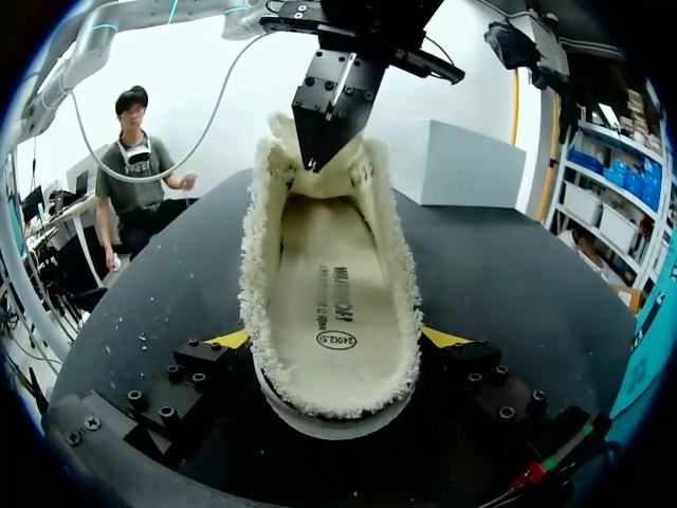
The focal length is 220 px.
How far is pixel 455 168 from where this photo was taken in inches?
12.68

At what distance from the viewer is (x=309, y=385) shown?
73mm

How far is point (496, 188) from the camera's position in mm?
361

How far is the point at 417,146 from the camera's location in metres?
0.320

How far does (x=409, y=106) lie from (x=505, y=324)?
1.496 meters

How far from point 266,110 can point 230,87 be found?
12.30 inches

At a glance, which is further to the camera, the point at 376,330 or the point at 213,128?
the point at 213,128

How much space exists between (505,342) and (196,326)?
0.694 ft

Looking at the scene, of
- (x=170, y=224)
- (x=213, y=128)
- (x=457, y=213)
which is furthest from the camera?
(x=213, y=128)

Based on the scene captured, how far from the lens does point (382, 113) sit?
121.9 cm

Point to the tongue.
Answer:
(318, 180)

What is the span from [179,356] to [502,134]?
6.703ft

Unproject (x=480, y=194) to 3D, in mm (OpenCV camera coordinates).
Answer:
(271, -110, 359)

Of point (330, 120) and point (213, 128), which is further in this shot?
point (213, 128)

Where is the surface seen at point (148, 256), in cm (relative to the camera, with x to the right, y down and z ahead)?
(-22.3, 0.6, 18.9)

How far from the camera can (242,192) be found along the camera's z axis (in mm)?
395

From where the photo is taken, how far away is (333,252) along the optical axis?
0.515ft

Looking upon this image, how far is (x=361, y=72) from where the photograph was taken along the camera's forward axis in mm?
99
